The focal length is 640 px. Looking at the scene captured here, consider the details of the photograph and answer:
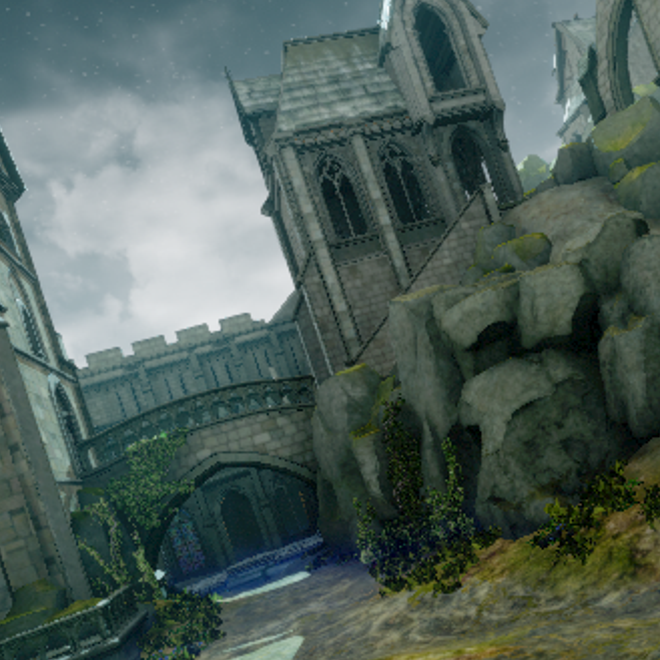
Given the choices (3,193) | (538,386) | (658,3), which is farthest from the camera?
(3,193)

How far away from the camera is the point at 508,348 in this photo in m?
17.7

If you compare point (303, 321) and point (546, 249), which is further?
point (303, 321)

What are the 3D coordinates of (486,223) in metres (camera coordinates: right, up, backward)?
(7.22, 4.69, -29.14)

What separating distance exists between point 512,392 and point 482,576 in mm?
5061

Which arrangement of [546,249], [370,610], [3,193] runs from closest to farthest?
[370,610] < [546,249] < [3,193]

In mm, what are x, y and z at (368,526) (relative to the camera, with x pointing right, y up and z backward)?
(1391, -6992, -22025)

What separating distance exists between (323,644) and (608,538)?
261 inches

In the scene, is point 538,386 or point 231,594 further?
point 231,594

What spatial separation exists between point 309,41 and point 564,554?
30.9m

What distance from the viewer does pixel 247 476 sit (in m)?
41.6

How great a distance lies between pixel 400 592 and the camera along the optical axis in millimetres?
15288

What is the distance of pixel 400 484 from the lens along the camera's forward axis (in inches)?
817

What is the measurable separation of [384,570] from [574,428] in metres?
7.65

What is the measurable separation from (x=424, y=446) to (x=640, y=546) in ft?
31.3

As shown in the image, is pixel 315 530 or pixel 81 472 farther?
pixel 315 530

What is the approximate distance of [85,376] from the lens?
4647cm

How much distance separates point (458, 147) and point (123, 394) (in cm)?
2773

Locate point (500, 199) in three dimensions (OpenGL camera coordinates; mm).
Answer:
(8792, 6470, -32646)

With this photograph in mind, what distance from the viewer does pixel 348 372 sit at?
23617 mm

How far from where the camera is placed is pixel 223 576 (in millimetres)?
35465

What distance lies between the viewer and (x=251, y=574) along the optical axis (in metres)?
34.3

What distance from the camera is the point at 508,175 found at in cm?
3242
